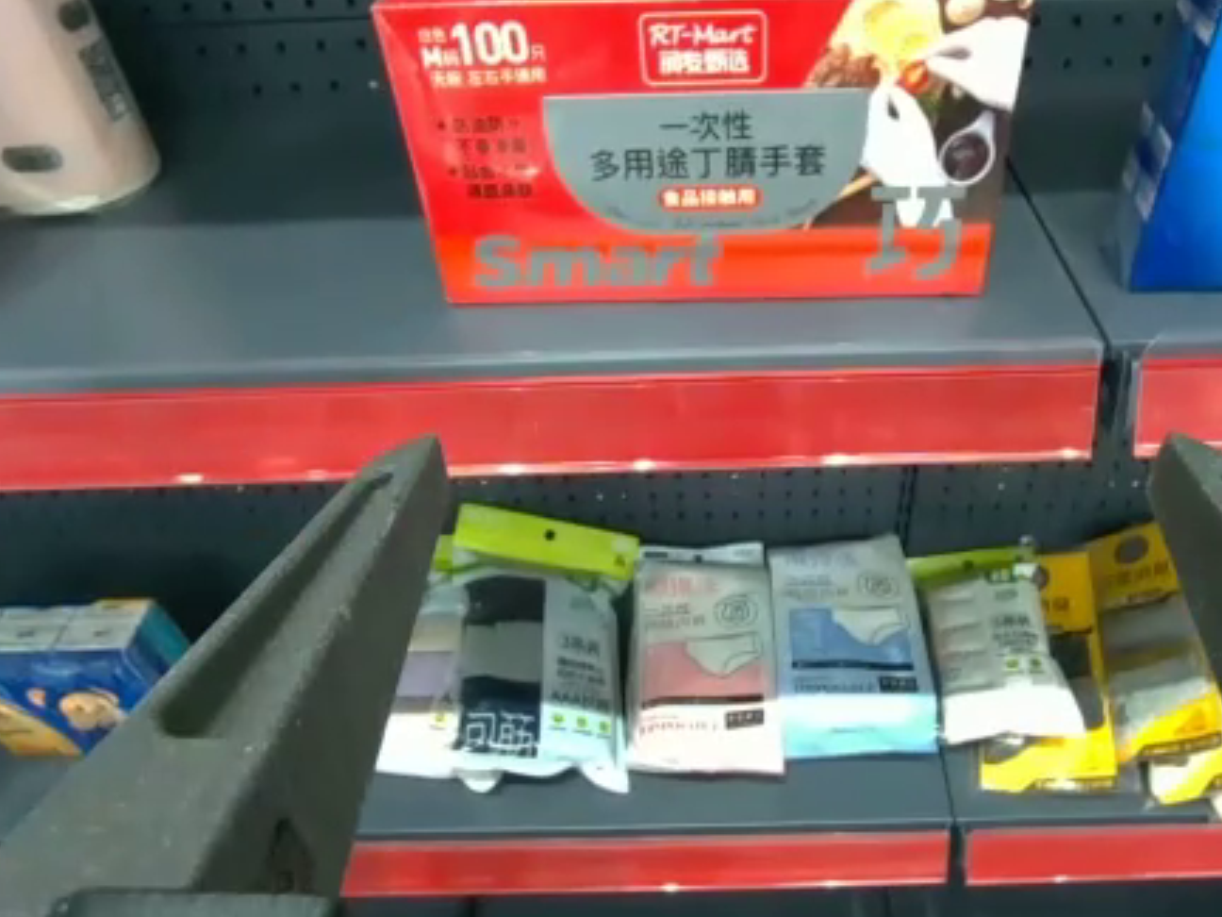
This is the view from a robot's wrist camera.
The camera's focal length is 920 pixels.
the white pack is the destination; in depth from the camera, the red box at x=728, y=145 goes farther
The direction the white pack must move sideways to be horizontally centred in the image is left.
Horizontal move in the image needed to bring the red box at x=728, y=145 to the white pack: right.
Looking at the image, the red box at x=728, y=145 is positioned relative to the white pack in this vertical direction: up.
